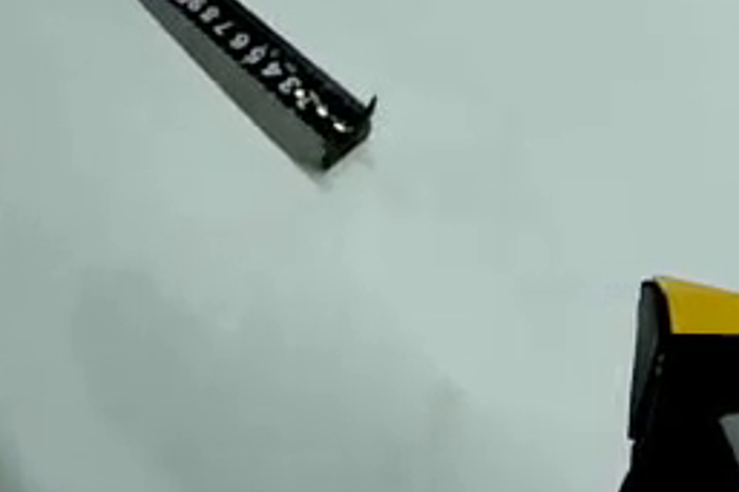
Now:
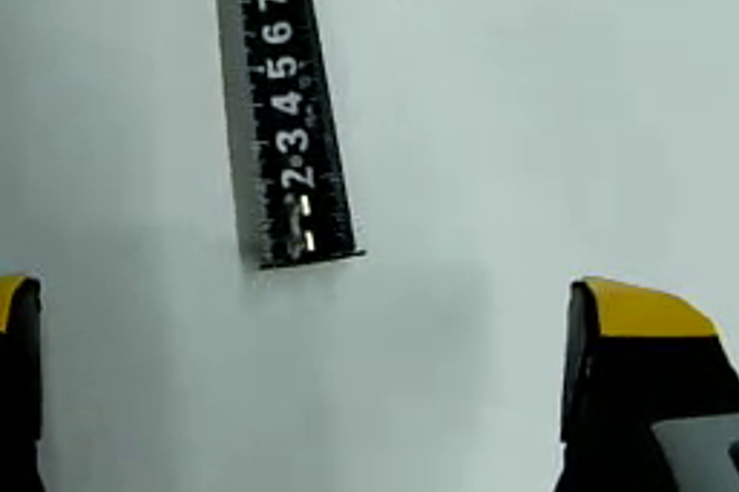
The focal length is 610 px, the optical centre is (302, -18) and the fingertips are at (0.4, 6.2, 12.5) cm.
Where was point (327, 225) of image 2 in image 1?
[344, 111]
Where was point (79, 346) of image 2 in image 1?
[201, 320]
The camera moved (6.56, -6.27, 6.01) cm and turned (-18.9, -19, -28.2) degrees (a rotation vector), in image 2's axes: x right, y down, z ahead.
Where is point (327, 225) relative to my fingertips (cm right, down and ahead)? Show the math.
Same point in image 1: (344, 111)
Lens distortion: small
Corrected for the turn = (344, 111) rotated by (18.9, 19, 28.2) degrees = (529, -28)
Shift in y = -28 - 225 = -253 px
Pixels from centre = -28 - (-18) = -10 px
Depth = (focal length * move down - pixels from centre * move ahead) / shift = (610 * (-6.27) - (-10) * 6.01) / (-253) = (-3824.7 - (-60.1)) / (-253) = -3764.6 / (-253) = 14.9 cm
Right of the camera ≈ 0.6 cm
Down from the camera ≈ 6.3 cm
Offset = (right, down, depth) - fingertips = (0.6, 6.3, 14.9) - (0.4, 6.2, 12.5) = (0.2, 0.1, 2.4) cm
Between the fingers? no
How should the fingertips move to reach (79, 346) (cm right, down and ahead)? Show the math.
Same point in image 1: (201, 320)
Lens distortion: too large to triangulate
Depth ≈ 13.5 cm
Right of the camera ≈ -6.0 cm
Down from the camera ≈ 9.8 cm
Offset = (right, down, depth) - fingertips = (-6.0, 9.8, 13.5) - (0.4, 6.2, 12.5) = (-6.4, 3.6, 1.0) cm
Between the fingers? no
